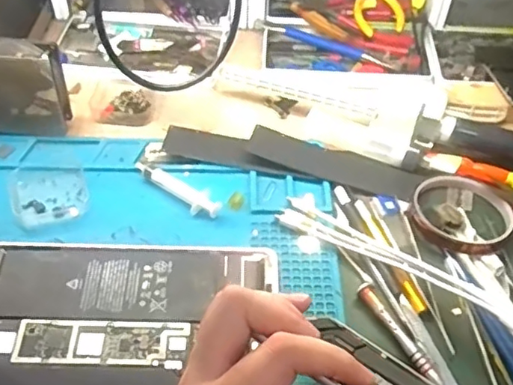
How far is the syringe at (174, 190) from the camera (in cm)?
50.0
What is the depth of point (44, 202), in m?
0.489
